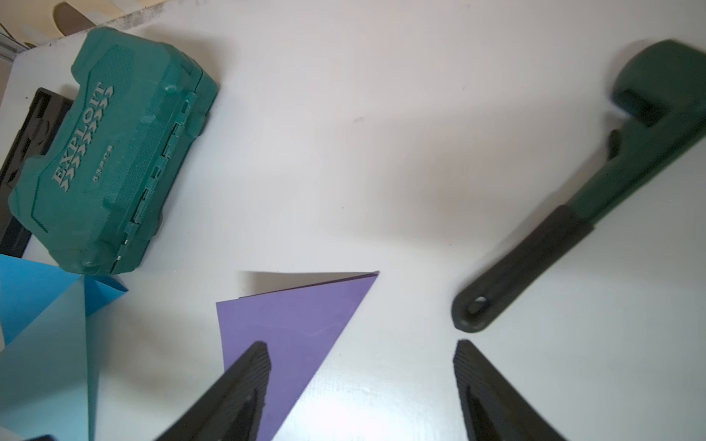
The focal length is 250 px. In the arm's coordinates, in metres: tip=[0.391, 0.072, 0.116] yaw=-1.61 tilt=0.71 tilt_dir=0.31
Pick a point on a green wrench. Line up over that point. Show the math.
Green wrench: at (573, 213)
Where the gripper would land: (393, 314)
Offset right in the picture ≈ 0.124 m
Offset up in the picture ≈ 0.069 m
Picture right, in the arm's axes = (cos(yaw), sin(yaw)) = (cos(-1.61), sin(-1.61)) = (-0.039, -0.999)
Picture up, in the arm's axes = (-sin(yaw), cos(yaw)) = (0.999, -0.039)
Move = offset right · picture right + offset up · picture up = 0.124 · (-0.039, -0.999) + 0.069 · (0.999, -0.039) = (0.064, -0.127) m
New position = tip + move = (0.391, 0.072) + (0.064, -0.127) = (0.455, -0.055) m
Distance to move = √(0.064² + (-0.127)²) = 0.142 m
Lined up to begin with (within 0.02 m)? 0.142 ≥ 0.02, so no
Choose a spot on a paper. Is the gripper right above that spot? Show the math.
Paper: at (290, 335)
Where the gripper would land: (393, 314)
Offset right in the picture ≈ -0.091 m
Offset up in the picture ≈ -0.022 m
Picture right, in the arm's axes = (cos(yaw), sin(yaw)) = (cos(-1.61), sin(-1.61)) = (-0.039, -0.999)
Picture up, in the arm's axes = (-sin(yaw), cos(yaw)) = (0.999, -0.039)
Move = offset right · picture right + offset up · picture up = -0.091 · (-0.039, -0.999) + (-0.022) · (0.999, -0.039) = (-0.018, 0.092) m
New position = tip + move = (0.391, 0.072) + (-0.018, 0.092) = (0.373, 0.164) m
Distance to move = √((-0.018)² + 0.092²) = 0.094 m
Lined up (within 0.02 m)? 0.094 ≥ 0.02, so no
